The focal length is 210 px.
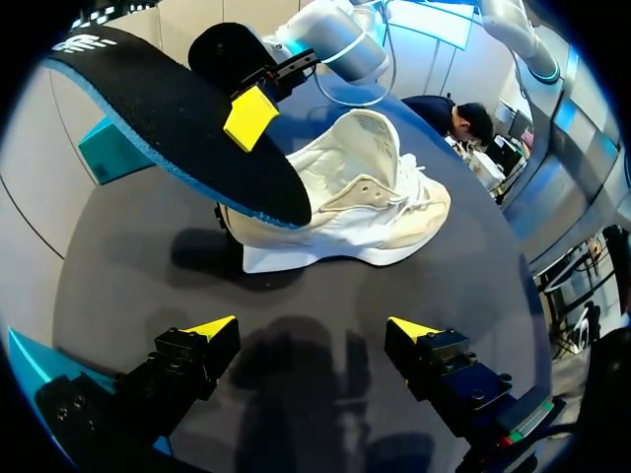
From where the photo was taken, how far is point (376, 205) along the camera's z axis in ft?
0.563

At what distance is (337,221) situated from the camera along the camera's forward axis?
0.176m

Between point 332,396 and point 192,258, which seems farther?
point 192,258

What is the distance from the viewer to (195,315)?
19.2 centimetres

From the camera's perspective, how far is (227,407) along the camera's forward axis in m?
0.144

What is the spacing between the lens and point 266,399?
15.4cm

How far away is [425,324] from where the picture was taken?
0.202 m

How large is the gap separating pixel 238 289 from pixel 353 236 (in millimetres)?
134

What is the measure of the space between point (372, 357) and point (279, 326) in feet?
0.328

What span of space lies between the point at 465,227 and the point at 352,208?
0.257m

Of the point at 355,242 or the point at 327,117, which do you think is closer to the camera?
the point at 355,242

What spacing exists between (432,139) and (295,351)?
577 millimetres

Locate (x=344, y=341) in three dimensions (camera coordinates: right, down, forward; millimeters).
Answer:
(31, 101, 192)

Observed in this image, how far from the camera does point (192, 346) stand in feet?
0.201

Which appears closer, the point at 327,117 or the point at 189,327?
the point at 189,327

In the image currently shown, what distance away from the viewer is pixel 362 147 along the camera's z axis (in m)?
0.180

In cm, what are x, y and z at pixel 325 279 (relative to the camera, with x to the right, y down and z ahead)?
(1.4, 4.2, 22.7)
